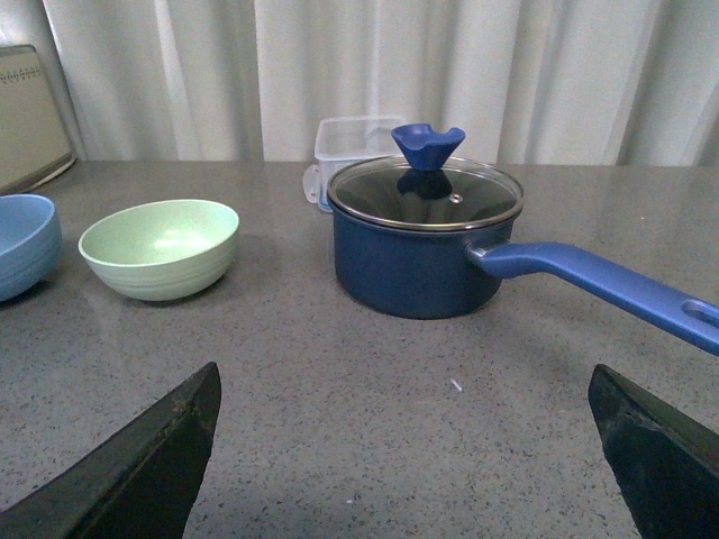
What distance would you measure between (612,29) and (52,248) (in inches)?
29.92

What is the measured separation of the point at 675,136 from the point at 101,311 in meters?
0.860

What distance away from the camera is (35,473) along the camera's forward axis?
25.3cm

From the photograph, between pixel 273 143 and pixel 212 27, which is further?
pixel 273 143

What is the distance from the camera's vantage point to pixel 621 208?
0.586 m

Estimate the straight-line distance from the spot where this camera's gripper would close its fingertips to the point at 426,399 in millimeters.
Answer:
213

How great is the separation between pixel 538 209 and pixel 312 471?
0.462 meters

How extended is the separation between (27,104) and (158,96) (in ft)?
0.587

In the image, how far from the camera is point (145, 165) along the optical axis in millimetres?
735

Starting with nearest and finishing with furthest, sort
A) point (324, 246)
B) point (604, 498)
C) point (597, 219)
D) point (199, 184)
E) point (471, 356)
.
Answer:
point (604, 498), point (471, 356), point (324, 246), point (597, 219), point (199, 184)

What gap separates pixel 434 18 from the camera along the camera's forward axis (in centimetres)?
65.6

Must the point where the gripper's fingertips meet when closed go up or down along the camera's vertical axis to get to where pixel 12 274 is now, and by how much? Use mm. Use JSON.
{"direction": "up", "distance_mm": 23}

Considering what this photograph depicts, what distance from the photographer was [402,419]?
28.6 centimetres

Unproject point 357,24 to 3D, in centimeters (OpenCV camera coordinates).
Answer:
(-0.3, -37.2, 65.9)

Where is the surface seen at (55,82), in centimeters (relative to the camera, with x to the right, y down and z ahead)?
(-47.8, -30.3, 69.6)

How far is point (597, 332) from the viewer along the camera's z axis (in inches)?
14.19

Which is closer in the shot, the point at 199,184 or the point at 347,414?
the point at 347,414

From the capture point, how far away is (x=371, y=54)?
2.218ft

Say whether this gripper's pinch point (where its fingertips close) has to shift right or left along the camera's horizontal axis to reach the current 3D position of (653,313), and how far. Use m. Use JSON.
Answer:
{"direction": "right", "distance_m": 0.142}

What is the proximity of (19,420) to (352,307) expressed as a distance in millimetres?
247

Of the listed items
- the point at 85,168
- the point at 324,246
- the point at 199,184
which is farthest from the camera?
the point at 85,168

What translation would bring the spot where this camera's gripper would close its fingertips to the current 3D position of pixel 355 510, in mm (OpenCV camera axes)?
(-10, 102, 134)

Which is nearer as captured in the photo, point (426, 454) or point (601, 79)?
point (426, 454)

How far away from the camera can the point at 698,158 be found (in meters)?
0.746

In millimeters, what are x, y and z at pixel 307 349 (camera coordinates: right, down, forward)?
(-40, 58, 345)

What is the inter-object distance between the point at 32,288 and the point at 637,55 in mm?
834

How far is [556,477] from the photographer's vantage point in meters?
0.250
